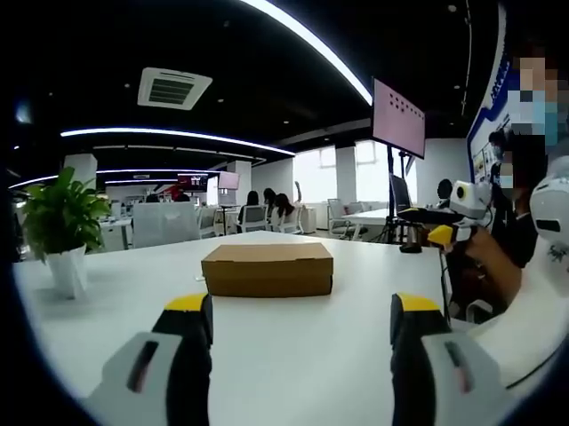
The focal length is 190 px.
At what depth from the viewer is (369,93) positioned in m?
2.226

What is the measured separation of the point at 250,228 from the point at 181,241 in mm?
2103

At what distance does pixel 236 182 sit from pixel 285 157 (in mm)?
2668

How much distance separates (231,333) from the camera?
0.260 m

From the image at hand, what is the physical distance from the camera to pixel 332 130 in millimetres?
4318

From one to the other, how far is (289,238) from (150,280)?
796mm

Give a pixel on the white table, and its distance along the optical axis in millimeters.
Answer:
(293, 356), 214 millimeters

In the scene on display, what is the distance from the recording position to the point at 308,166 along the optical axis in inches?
233.49

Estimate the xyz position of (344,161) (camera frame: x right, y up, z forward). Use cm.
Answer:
(136.4, 160.0, 523.2)

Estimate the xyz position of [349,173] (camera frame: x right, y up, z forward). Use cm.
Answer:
(149.0, 121.0, 516.3)

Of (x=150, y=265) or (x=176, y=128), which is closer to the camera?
(x=150, y=265)

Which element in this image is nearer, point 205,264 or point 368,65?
point 205,264

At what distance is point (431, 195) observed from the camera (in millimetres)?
3766

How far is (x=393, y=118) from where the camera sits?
2.736ft

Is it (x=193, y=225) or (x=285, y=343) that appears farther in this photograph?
(x=193, y=225)

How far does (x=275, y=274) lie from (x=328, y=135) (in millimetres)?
5098

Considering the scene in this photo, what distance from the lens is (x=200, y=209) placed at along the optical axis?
7.884 ft

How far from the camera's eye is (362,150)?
4890mm

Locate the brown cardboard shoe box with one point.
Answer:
[268,269]
